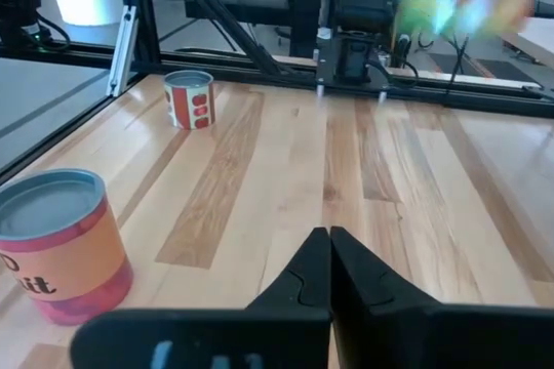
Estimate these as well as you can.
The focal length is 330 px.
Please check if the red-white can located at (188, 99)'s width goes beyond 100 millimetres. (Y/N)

N

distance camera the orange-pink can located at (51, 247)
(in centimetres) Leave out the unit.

18.0

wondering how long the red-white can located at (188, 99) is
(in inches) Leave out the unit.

3.3

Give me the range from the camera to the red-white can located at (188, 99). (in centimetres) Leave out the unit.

42.0

